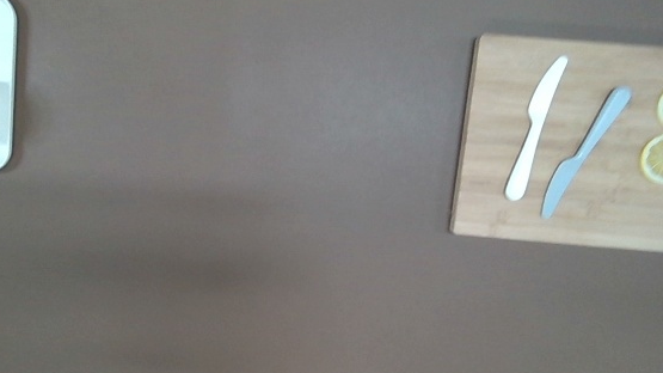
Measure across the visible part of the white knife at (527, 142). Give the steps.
Physical span ≈ 16.8 cm
Endpoints: (510, 198), (555, 60)
Span in pixels = √((555 − 510)² + (198 − 60)²) = 145 px
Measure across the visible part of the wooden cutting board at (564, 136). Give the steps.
Physical span ≈ 23.9 cm
Endpoints: (556, 242), (572, 40)
Span in pixels = √((572 − 556)² + (242 − 40)²) = 203 px
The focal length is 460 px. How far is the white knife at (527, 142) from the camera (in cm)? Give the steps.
Distance = focal length × physical span ÷ span in pixels = 460 × 16.8 ÷ 145 = 53.3 cm
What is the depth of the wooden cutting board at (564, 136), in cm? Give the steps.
Distance = focal length × physical span ÷ span in pixels = 460 × 23.9 ÷ 203 = 54.2 cm
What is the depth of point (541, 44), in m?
0.535
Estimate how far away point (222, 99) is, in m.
0.570
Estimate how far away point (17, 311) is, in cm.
62.2
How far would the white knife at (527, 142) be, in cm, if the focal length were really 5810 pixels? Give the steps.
Distance = focal length × physical span ÷ span in pixels = 5810 × 16.8 ÷ 145 = 673.2 cm
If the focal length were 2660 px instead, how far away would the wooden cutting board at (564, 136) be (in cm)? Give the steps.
Distance = focal length × physical span ÷ span in pixels = 2660 × 23.9 ÷ 203 = 313.2 cm
